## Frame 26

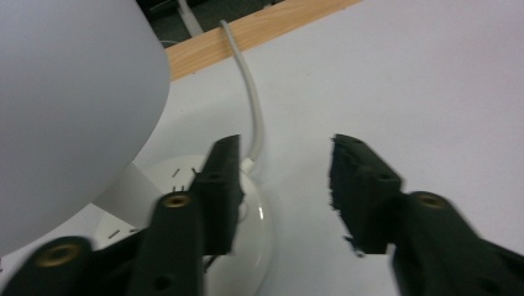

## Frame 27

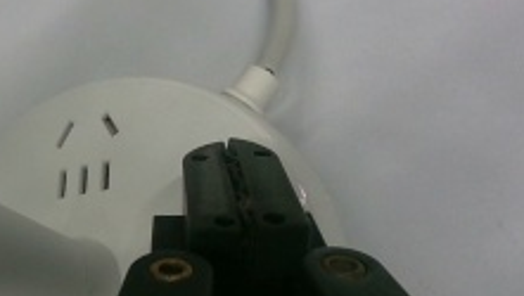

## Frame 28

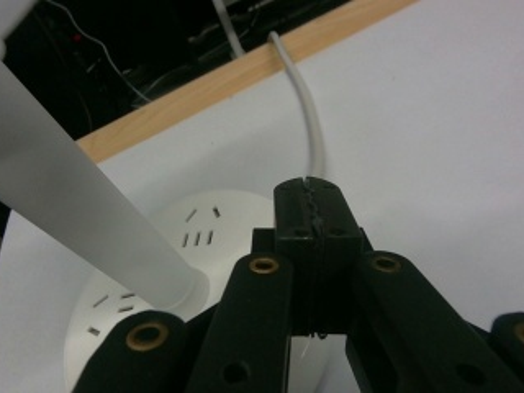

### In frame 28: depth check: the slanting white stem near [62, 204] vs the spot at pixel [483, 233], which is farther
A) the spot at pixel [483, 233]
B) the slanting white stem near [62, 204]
A

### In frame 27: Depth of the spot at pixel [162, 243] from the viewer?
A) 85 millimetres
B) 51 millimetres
A

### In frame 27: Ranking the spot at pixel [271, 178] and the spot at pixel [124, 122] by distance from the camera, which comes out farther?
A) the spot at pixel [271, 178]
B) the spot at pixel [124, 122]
B

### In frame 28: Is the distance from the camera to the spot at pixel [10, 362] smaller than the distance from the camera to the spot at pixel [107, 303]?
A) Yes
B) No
B

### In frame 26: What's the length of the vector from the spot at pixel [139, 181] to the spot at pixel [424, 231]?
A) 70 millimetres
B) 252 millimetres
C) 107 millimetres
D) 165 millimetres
C

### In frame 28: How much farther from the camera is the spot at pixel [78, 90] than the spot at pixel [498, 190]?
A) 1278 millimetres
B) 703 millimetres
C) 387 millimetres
A

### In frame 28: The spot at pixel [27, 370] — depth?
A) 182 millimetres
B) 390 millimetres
A

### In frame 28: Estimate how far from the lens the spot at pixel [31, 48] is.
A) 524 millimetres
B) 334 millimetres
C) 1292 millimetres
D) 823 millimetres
C

